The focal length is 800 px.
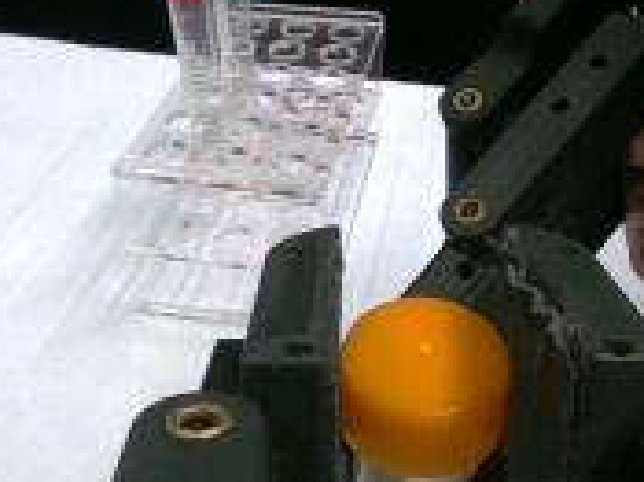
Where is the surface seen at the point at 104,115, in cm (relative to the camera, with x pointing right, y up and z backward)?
(-12.6, 7.2, -47.2)

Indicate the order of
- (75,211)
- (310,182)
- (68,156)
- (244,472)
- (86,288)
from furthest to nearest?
(68,156)
(75,211)
(86,288)
(310,182)
(244,472)

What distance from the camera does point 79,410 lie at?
300 mm

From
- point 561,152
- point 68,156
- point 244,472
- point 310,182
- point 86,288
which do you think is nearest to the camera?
point 244,472

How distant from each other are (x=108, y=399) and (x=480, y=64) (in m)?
0.213

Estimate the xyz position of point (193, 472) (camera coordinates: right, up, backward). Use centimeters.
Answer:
(-1.0, -1.9, -6.4)

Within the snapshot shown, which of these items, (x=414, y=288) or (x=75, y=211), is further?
(x=75, y=211)

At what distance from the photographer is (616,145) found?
0.466 feet

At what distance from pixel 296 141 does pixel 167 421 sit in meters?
0.255

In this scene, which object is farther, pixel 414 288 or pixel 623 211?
pixel 623 211

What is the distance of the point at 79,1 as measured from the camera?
3.885 feet

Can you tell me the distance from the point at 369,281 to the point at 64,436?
14.3 centimetres

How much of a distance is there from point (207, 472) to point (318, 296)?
28 millimetres

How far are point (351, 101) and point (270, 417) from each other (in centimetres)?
28.1

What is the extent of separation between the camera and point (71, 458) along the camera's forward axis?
282mm

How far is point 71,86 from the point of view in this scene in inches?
19.61

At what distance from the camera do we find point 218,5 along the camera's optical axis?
32.4cm

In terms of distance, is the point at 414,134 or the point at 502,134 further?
the point at 414,134

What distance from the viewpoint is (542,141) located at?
130 millimetres

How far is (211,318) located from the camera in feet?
1.105

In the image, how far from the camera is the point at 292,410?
0.076 m

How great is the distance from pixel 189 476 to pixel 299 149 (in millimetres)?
259

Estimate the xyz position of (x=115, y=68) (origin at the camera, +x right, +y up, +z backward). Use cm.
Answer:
(-13.1, 11.0, -51.9)
